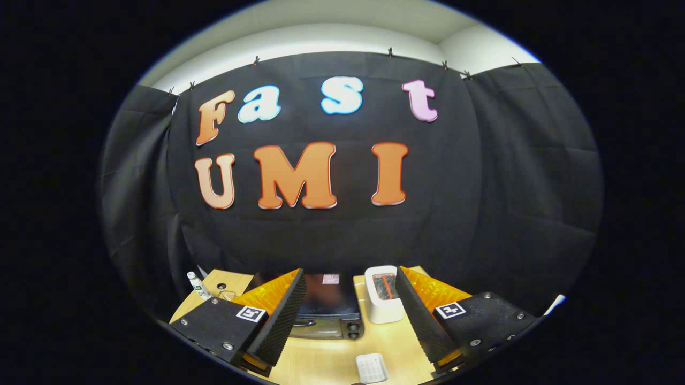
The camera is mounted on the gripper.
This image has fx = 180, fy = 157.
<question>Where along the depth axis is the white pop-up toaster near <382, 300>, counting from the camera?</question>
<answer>37.1cm</answer>
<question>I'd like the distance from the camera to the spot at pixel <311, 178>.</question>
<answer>66.8cm</answer>
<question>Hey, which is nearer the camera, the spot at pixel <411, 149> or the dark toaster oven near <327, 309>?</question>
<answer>the dark toaster oven near <327, 309></answer>
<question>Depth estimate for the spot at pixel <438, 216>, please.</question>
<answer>73.9cm</answer>
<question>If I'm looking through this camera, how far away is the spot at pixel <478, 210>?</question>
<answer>74.7cm</answer>
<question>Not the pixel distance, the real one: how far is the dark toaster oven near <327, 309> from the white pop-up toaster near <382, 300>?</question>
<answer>14.9cm</answer>
